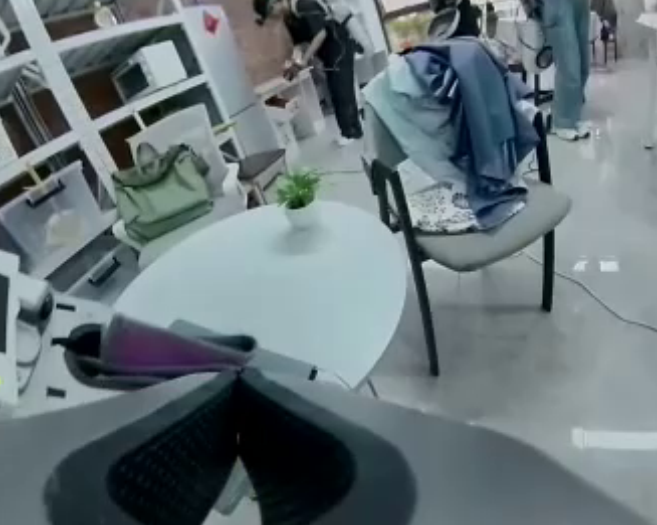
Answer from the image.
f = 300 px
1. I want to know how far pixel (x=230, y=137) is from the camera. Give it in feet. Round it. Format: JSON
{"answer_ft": 6}
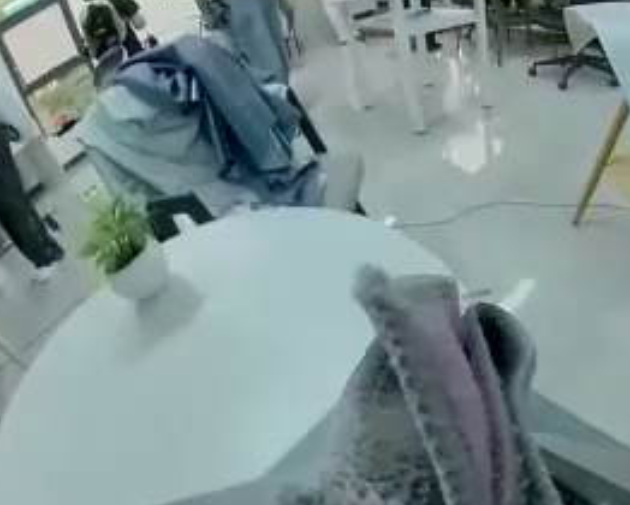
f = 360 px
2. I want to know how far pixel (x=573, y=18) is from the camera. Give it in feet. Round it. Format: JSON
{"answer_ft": 2}
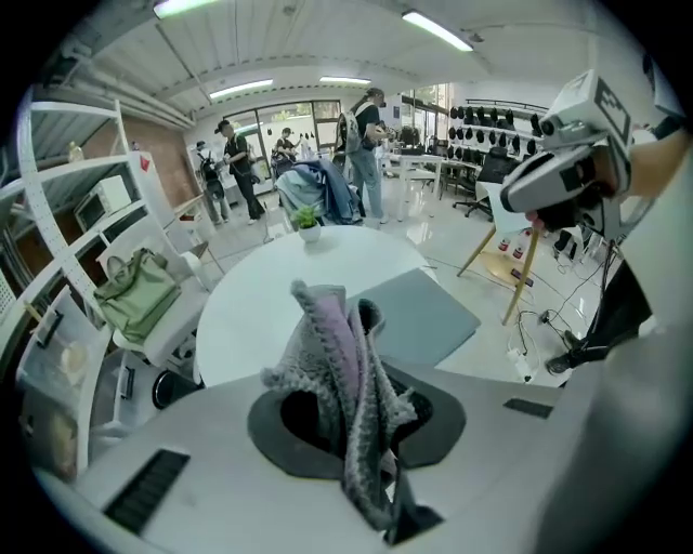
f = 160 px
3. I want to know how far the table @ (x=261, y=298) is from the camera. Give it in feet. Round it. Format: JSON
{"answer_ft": 1}
